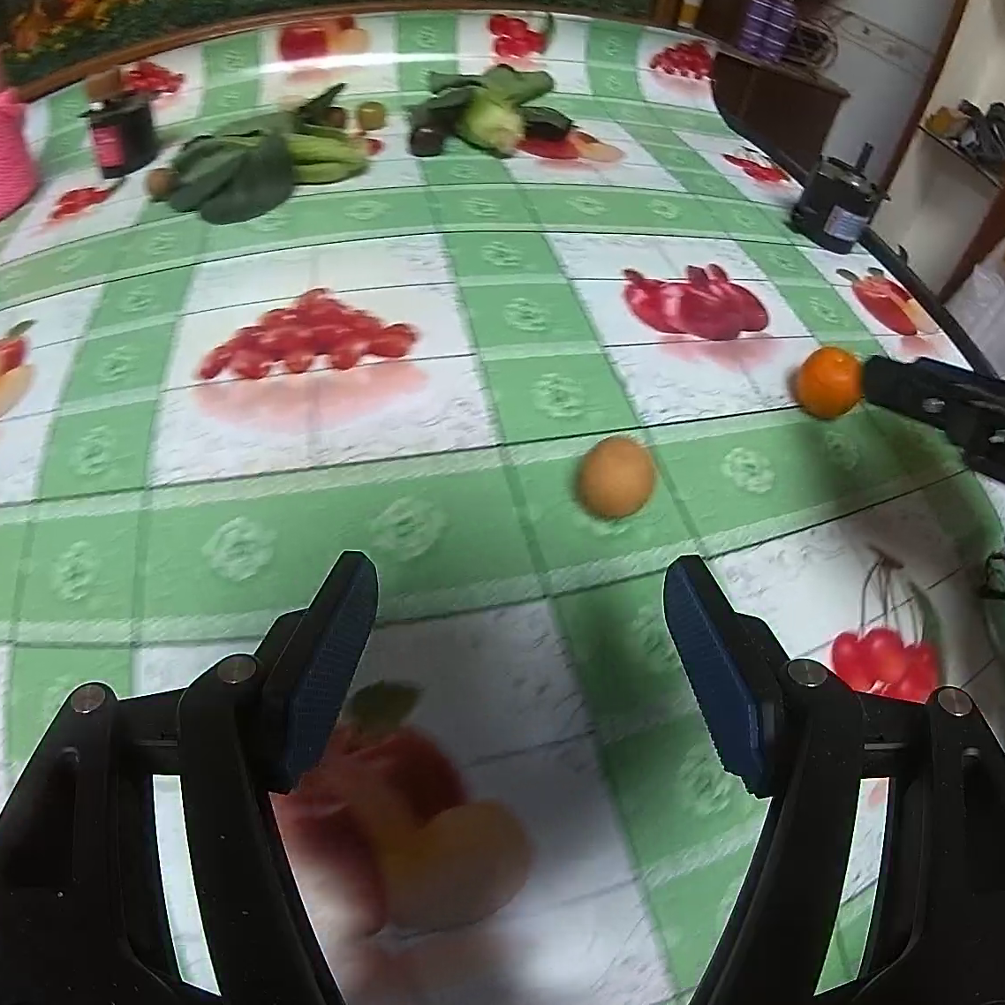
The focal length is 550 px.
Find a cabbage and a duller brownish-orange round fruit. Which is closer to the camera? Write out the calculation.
Cabbage: at (490, 113), depth ≈ 33.7 cm
Duller brownish-orange round fruit: at (614, 475), depth ≈ 17.5 cm
Comparison: 17.5 < 33.7
Closer: duller brownish-orange round fruit
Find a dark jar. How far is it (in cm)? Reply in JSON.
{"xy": [124, 135], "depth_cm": 28.7}
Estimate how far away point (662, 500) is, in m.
0.196
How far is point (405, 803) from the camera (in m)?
0.120
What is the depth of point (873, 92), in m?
1.117
